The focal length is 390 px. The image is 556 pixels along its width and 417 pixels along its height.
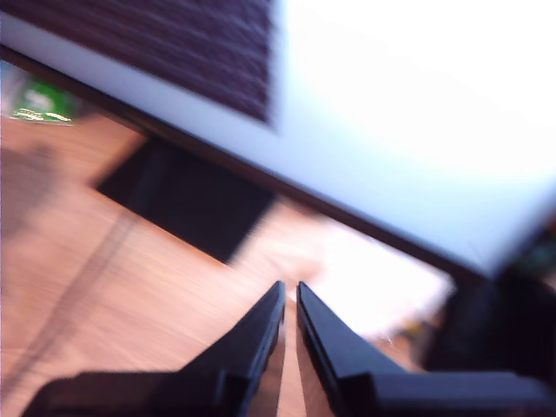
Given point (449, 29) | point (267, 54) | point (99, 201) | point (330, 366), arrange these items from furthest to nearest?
1. point (99, 201)
2. point (267, 54)
3. point (449, 29)
4. point (330, 366)

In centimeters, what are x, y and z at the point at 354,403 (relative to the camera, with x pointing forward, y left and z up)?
(6.3, -1.1, -3.1)

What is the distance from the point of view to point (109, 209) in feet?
1.36

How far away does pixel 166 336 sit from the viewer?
341 mm

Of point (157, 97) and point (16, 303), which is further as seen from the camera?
point (16, 303)

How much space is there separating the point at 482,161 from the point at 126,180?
14.06 inches

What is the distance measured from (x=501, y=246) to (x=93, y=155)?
16.53 inches

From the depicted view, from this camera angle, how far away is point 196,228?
0.39m

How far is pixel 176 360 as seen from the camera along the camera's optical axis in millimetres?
331

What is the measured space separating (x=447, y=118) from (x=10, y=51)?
381 millimetres

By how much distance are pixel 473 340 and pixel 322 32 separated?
26.1 centimetres

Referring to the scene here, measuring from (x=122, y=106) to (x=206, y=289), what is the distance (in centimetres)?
17.4

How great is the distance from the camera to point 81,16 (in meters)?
0.27

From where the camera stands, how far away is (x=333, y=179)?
250mm

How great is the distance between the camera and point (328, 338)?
0.299 ft

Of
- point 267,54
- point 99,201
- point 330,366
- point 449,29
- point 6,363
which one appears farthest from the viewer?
point 99,201

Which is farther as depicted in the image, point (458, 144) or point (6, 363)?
point (6, 363)

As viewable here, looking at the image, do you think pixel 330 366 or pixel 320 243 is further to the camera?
pixel 320 243

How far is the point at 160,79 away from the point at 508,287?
31.8cm

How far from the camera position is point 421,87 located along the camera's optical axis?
176 millimetres

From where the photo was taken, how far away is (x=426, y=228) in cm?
23.8

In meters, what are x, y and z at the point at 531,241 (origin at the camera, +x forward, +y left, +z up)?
(0.206, -0.129, -0.017)

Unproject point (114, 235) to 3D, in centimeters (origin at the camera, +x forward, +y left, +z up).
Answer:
(39.7, 16.9, -2.7)
